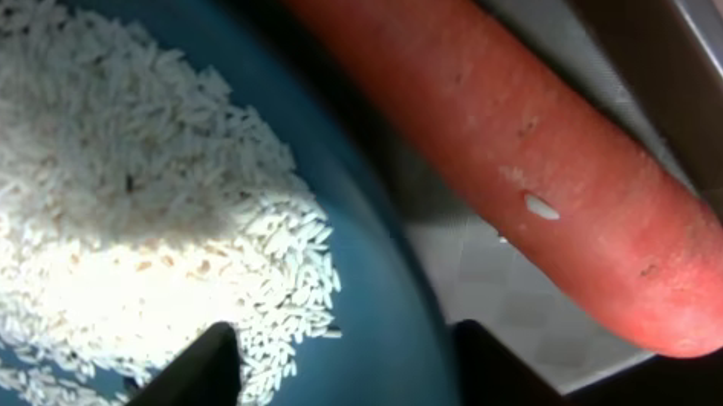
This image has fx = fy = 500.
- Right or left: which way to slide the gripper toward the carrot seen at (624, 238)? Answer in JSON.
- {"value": "right"}
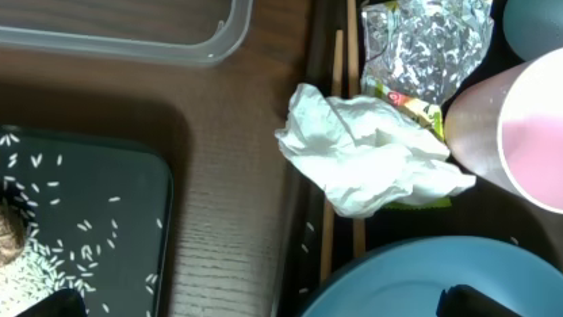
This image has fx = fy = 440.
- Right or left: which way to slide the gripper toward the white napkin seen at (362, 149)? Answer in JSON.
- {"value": "right"}
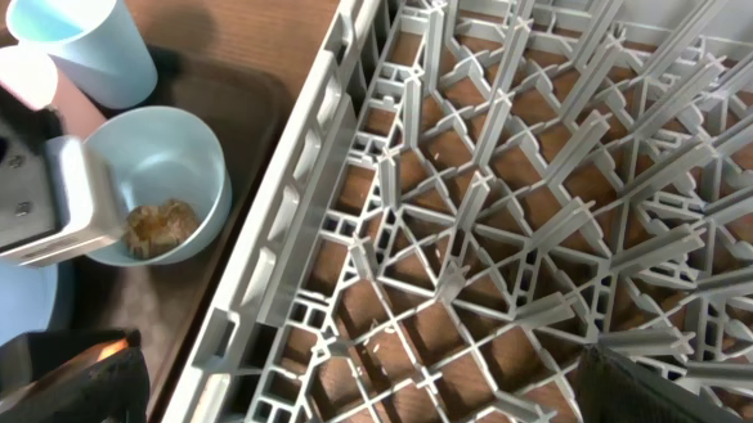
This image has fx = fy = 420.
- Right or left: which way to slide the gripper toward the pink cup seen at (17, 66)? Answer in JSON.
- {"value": "left"}
